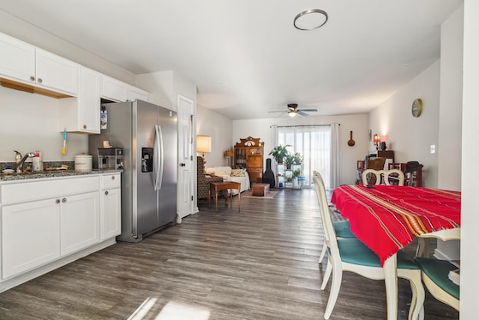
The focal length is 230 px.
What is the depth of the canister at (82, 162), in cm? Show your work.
Edges: (83, 153), (83, 172)
Real size ≈ 23.1 cm
Size in the image = 172 - 153 = 19 px
Distance = focal length · real size / size in the image = 230 · 23.1 / 19 = 279.6 cm
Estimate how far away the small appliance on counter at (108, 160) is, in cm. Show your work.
Edges: (96, 158), (123, 158)
Real size ≈ 34.3 cm
Size in the image = 123 - 96 = 27 px
Distance = focal length · real size / size in the image = 230 · 34.3 / 27 = 292.2 cm
